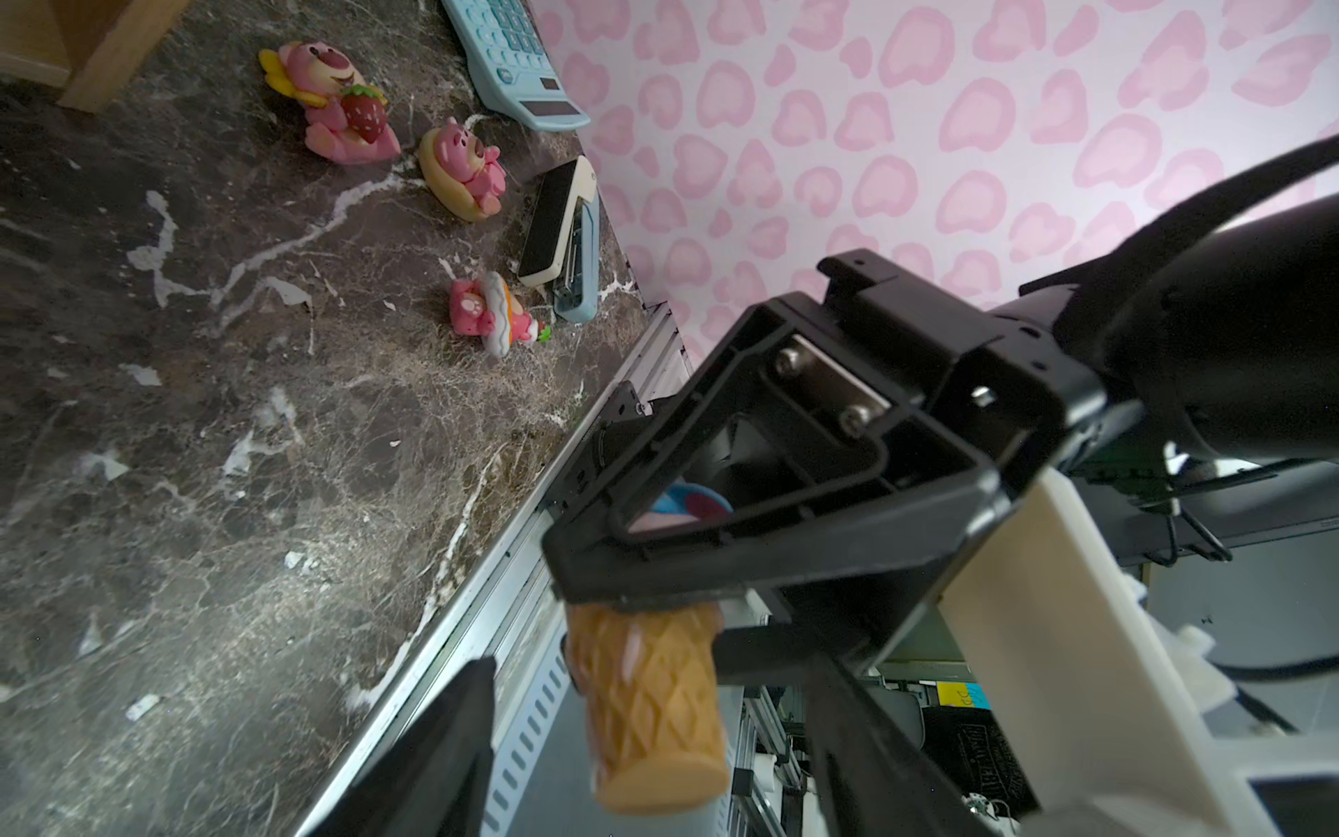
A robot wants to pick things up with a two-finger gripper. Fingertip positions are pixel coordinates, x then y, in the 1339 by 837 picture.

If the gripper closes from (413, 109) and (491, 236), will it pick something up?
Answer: Yes

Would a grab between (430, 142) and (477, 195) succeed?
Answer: No

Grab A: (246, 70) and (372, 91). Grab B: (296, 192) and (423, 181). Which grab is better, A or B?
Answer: A

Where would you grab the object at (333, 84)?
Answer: [[276, 15], [380, 192]]

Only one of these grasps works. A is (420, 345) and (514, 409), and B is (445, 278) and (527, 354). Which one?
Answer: B

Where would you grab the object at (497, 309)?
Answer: [[441, 281], [524, 363]]

